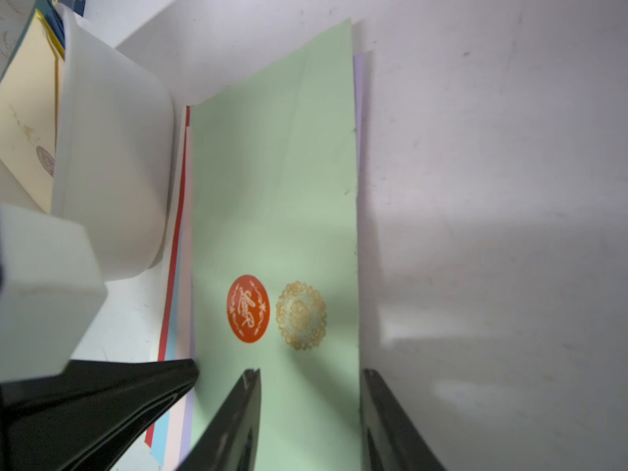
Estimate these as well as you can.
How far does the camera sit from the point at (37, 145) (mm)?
around 205 mm

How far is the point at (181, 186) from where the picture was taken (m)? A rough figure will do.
around 0.18 m

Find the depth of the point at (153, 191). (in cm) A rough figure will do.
around 17 cm

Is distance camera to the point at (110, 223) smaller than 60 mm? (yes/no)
no

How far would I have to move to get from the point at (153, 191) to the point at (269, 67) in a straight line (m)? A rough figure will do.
around 0.11 m

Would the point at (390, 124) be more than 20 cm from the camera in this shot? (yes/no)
no

